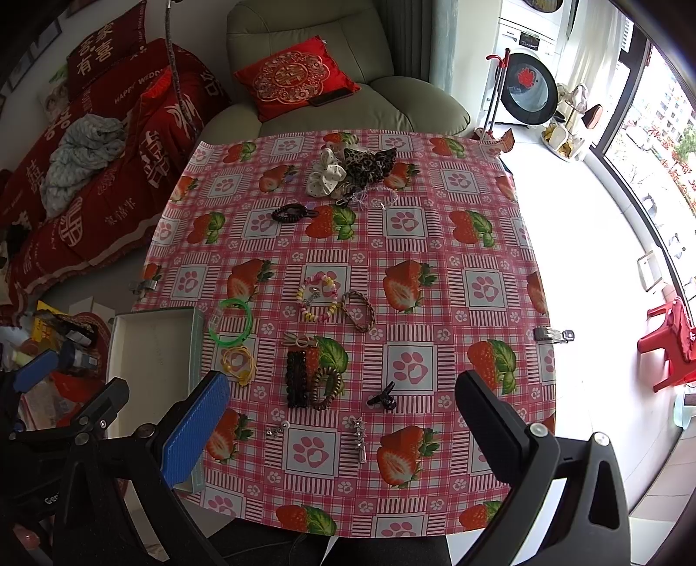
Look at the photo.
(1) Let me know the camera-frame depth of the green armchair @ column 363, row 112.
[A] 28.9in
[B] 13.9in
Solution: [A]
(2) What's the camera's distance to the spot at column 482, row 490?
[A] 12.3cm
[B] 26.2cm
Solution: [B]
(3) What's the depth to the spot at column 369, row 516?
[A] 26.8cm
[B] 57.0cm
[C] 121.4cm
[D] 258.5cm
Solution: [A]
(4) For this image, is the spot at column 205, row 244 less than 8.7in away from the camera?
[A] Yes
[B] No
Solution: [B]
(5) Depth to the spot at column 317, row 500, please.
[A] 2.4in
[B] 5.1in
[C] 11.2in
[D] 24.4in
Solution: [C]
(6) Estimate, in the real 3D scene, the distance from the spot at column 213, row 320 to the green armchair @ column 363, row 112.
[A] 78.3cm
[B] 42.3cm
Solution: [A]
